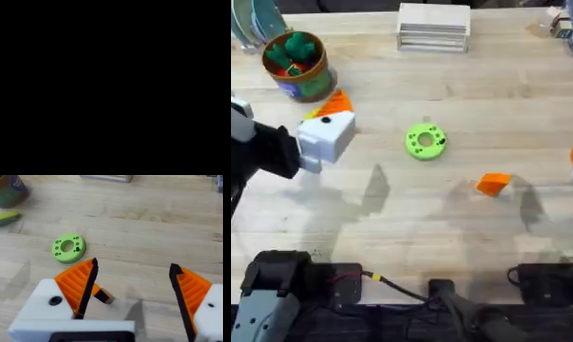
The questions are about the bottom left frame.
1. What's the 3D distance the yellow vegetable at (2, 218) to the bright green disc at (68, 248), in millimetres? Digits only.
237
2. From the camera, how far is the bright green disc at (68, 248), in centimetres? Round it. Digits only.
48
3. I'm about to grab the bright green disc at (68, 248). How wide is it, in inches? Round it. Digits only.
4
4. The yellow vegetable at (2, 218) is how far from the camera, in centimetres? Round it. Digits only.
52
